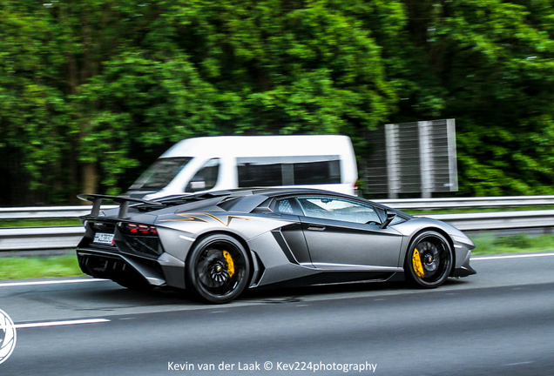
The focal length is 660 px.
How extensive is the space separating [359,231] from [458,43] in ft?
51.6

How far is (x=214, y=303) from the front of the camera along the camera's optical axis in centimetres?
646

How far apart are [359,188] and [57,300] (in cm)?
1587

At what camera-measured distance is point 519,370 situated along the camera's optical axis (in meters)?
4.45

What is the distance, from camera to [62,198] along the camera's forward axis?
20.1 m

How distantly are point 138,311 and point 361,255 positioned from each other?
2.43 metres

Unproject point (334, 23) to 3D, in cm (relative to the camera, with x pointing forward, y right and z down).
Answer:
(1859, 160, -464)

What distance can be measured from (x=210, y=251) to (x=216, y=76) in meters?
12.7

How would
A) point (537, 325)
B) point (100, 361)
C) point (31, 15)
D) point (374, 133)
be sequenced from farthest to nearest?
1. point (374, 133)
2. point (31, 15)
3. point (537, 325)
4. point (100, 361)

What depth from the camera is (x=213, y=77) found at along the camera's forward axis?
60.9ft

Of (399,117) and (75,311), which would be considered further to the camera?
(399,117)

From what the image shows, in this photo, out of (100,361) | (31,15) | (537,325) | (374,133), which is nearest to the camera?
(100,361)

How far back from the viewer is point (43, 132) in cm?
1667

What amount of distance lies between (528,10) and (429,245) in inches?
659

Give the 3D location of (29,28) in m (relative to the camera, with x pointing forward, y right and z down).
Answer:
(15.95, -5.98, -3.86)

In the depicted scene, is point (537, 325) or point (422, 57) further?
point (422, 57)

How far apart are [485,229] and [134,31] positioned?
429 inches

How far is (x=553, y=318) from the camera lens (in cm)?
611

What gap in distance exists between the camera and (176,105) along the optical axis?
658 inches

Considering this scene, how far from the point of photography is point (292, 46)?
18.8 metres

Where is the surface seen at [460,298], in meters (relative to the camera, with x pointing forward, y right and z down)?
(7.07, 1.96, 1.18)

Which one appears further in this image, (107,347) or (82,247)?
(82,247)

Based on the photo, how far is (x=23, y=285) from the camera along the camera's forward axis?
7.64m
